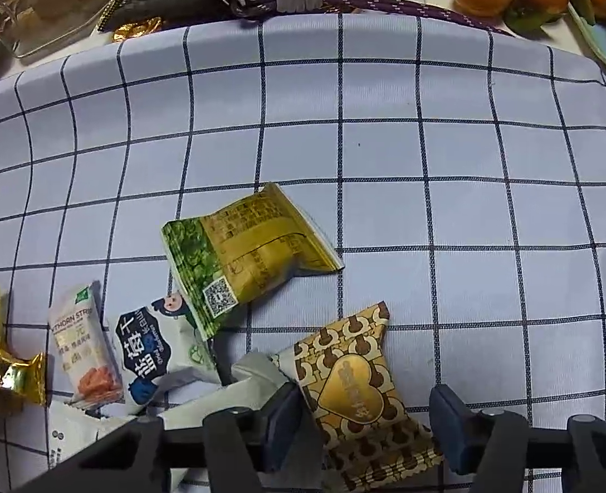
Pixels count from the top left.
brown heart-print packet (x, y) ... (360, 389)
